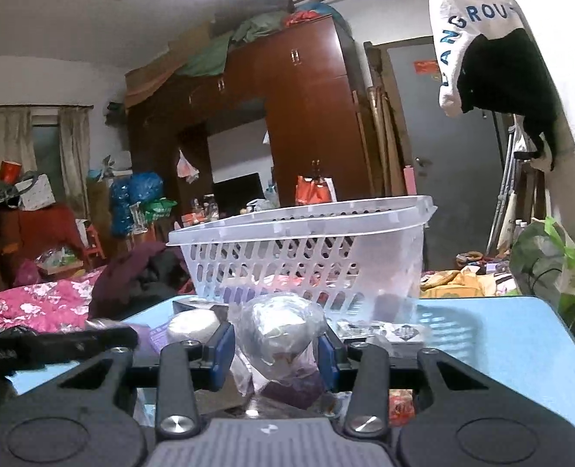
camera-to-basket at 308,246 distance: 26.7 centimetres
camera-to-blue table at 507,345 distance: 22.5 centimetres
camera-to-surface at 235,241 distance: 29.0 centimetres
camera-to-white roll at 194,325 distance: 19.4 centimetres
